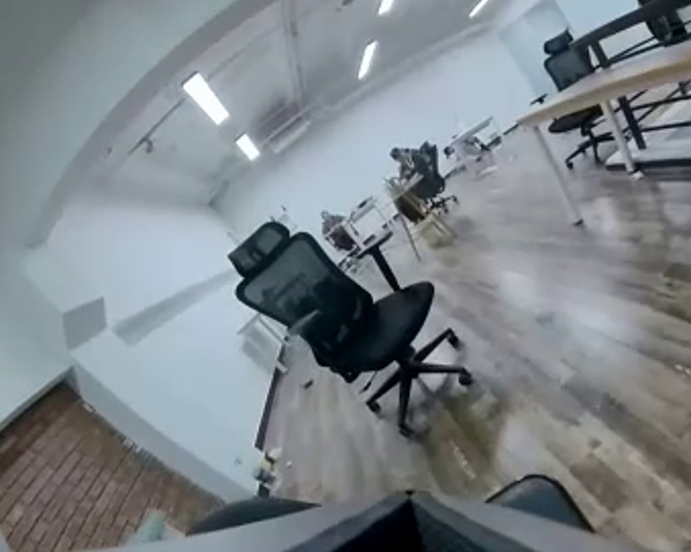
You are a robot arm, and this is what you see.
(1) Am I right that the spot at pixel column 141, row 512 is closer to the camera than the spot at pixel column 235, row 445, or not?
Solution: yes
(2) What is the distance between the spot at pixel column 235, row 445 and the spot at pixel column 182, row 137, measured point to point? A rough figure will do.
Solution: 4.7 m
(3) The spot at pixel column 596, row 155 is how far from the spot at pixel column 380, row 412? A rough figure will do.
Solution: 3.0 m
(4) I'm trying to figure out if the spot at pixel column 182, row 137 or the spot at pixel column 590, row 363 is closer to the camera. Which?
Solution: the spot at pixel column 590, row 363
